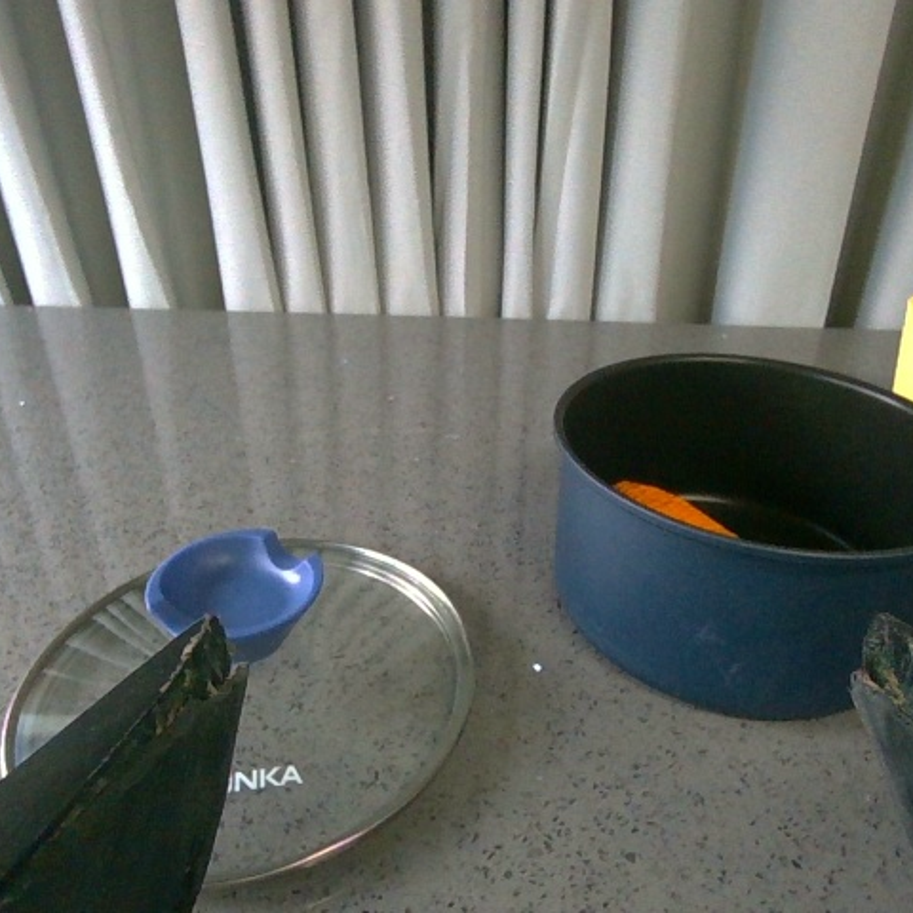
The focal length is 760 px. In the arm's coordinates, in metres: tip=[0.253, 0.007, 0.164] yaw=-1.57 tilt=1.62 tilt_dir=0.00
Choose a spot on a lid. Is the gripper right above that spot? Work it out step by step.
Lid: pixel (354, 714)
Going straight down, the gripper lands: below the picture
Error right in the picture ≈ -0.045 m
Error up in the picture ≈ 0.131 m
Picture right, in the arm's axes = (cos(yaw), sin(yaw)) = (cos(-1.57), sin(-1.57)) = (0.001, -1.000)
Picture up, in the arm's axes = (-sin(yaw), cos(yaw)) = (1.000, 0.001)
Move = error right × picture right + error up × picture up = -0.045 × (0.001, -1.000) + 0.131 × (1.000, 0.001) = (0.131, 0.045) m
Goal = tip + move = (0.253, 0.007) + (0.131, 0.045) = (0.384, 0.052) m
Distance to move = √(0.131² + 0.045²) = 0.139 m
Lined up (within 0.02 m)? 0.139 ≥ 0.02, so no
